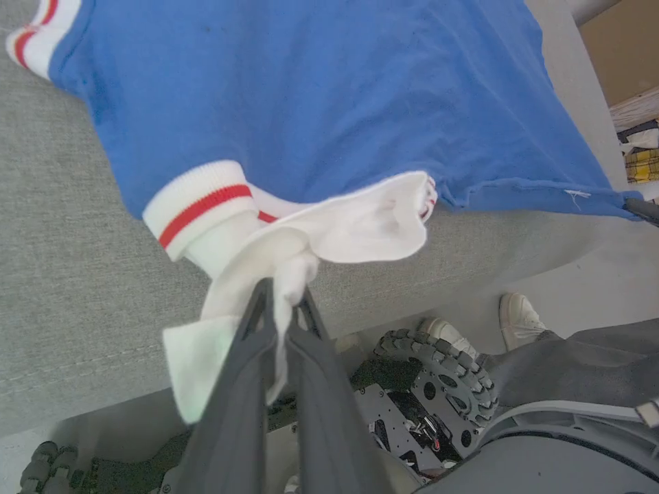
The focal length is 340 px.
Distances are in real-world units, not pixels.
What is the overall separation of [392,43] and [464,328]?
753 millimetres

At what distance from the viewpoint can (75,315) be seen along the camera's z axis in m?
0.138

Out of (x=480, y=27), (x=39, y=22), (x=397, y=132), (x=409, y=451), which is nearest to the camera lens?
(x=39, y=22)

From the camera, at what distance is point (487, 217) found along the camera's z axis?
1.043ft

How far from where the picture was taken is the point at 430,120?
0.251 m

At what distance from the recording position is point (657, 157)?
126.6 cm

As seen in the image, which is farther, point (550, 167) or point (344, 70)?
point (550, 167)

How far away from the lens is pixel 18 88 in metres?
0.121

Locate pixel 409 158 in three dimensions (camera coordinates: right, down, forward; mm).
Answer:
(52, -59, 231)

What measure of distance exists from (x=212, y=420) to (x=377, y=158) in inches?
7.19

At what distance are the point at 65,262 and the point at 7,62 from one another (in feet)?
0.282

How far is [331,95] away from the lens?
0.195 metres

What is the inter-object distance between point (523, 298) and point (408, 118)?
34.28 inches

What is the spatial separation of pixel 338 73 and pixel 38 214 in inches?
6.76

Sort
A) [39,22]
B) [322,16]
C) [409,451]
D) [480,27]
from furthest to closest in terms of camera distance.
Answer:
[409,451], [480,27], [322,16], [39,22]

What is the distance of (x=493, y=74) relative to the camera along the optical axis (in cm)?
30.9

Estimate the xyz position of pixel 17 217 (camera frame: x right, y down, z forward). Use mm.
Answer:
(-127, -12, 123)

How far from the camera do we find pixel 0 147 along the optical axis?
0.118 m

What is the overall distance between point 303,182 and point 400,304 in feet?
0.474

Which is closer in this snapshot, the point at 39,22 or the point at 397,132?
the point at 39,22

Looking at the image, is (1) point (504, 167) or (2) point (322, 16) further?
(1) point (504, 167)

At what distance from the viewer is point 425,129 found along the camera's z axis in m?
0.246

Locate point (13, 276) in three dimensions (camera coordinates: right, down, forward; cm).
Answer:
(-12.9, 1.2, 12.3)
